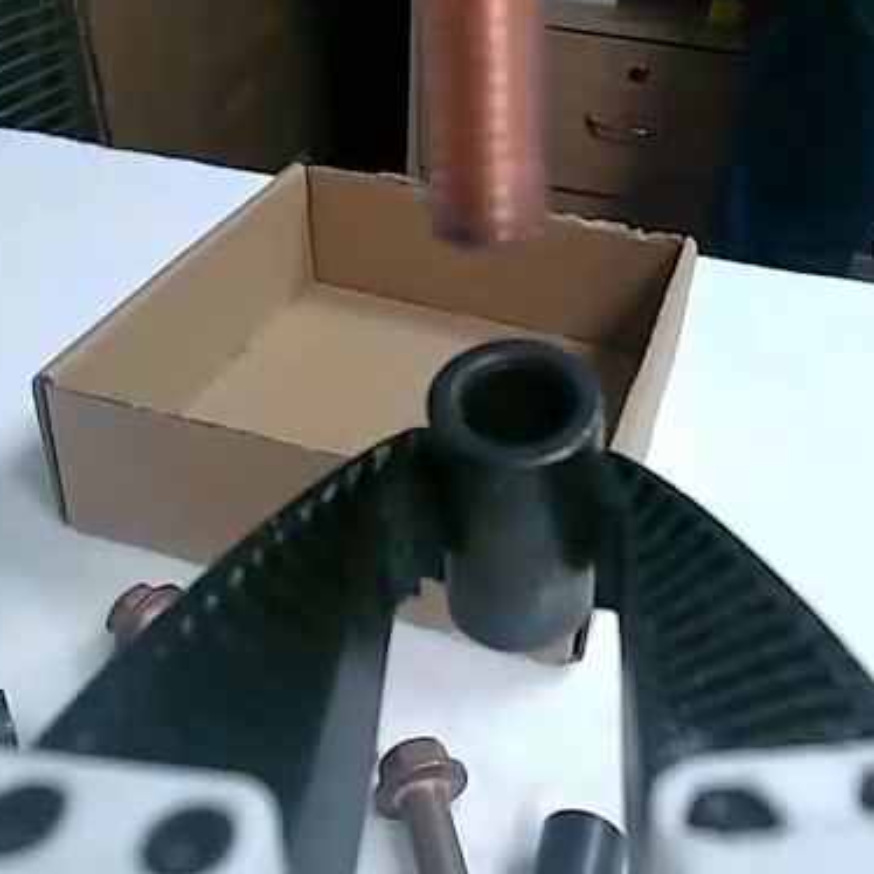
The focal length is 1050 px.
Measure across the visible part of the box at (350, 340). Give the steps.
Real span ≈ 21.3 cm
Endpoints: (41, 416), (695, 256)
Span in the image = √((695 - 41)² + (416 - 256)²) = 673 px
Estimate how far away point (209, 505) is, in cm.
27.0
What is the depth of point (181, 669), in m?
0.092
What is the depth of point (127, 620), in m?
0.258
